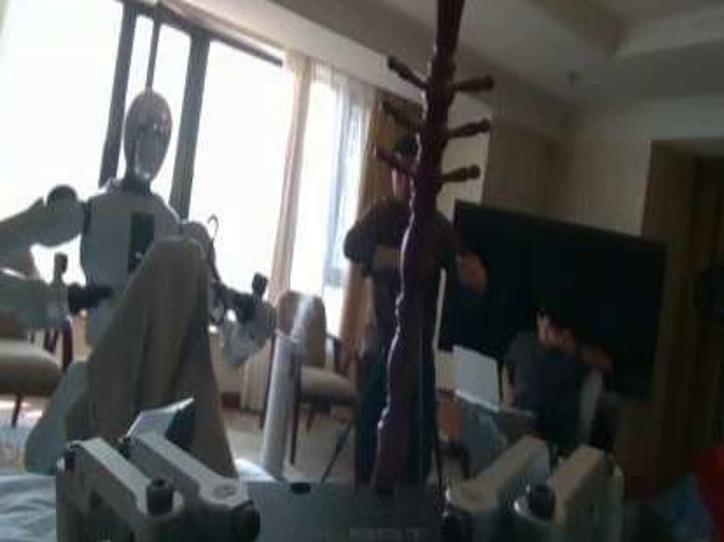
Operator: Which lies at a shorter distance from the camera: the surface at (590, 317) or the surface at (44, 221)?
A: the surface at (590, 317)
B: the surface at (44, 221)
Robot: B
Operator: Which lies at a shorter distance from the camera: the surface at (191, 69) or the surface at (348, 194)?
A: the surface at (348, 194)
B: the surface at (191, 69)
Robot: B
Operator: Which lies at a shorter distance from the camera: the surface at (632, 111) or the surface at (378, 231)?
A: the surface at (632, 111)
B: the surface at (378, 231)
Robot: B
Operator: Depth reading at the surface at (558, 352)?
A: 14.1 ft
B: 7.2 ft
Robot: A
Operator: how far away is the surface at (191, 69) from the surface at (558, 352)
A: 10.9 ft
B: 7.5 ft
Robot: A
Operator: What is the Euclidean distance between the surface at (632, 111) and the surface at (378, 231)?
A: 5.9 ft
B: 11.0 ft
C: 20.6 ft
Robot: B
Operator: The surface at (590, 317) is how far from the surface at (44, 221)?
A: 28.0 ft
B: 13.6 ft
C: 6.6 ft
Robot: B
